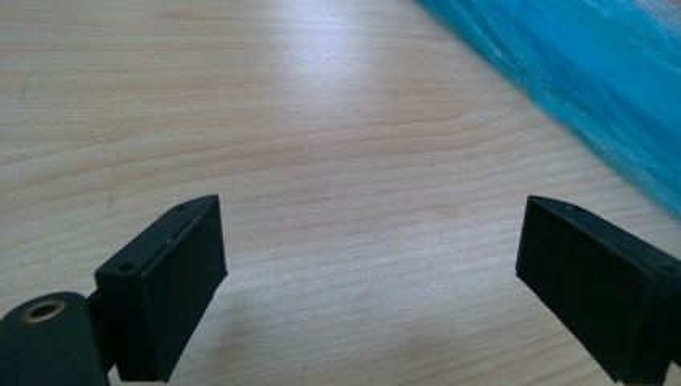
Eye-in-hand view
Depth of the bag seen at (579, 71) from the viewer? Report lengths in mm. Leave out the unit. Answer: 195
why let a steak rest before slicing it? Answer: Resting helps the meat hold on to its juices, so less runs out when you cut it.
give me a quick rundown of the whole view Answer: The camera looks down at a light wood-grain surface with a soft glare near the top. Two black gripper fingers come in from the lower left and lower right with nothing between them. Some shiny, crinkled blue plastic covers the upper right corner.
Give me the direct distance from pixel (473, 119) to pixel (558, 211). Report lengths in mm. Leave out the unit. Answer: 110
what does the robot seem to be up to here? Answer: unclear, gripper open and empty
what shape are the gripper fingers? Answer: They're chunky, block-like wedges with flat faces and angled edges.
